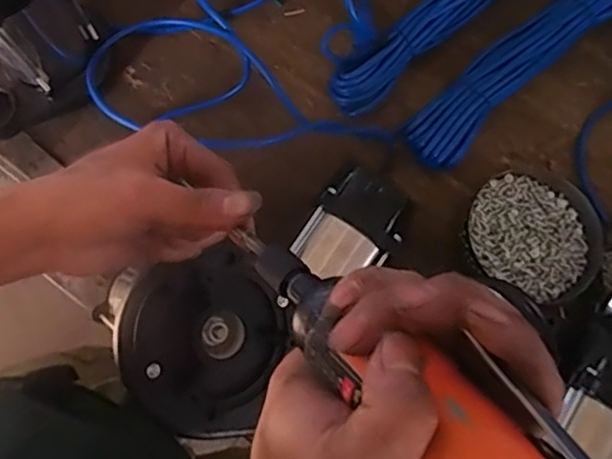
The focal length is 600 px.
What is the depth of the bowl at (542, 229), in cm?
62.5
